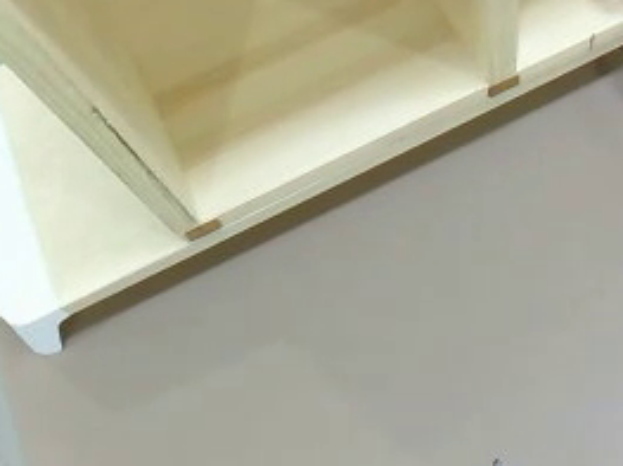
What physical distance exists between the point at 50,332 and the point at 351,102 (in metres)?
0.233

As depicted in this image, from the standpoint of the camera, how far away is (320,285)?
0.526 metres

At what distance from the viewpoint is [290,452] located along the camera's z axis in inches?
19.49

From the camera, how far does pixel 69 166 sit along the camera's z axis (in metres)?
0.523

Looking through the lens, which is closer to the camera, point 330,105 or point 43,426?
point 330,105

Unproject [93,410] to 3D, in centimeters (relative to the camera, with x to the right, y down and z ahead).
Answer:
(-13.7, 11.3, 52.4)

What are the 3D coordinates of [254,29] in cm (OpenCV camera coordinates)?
(-3.2, -12.4, 51.3)

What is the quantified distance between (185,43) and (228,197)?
0.109 m

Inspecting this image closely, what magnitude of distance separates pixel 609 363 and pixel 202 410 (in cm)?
24.6

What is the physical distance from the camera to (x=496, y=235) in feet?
1.697

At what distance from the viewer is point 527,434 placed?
47.6cm

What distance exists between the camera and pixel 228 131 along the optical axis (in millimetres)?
494

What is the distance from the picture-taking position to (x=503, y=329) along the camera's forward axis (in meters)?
0.498

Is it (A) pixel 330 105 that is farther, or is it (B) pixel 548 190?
(B) pixel 548 190

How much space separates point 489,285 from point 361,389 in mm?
98

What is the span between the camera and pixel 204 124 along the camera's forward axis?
1.631 feet

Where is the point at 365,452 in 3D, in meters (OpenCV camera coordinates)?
(0.034, 0.127, 0.488)

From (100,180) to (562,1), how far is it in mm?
300

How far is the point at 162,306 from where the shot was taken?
53.9 centimetres

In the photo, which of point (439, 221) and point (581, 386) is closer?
point (581, 386)

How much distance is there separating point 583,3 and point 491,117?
0.098m
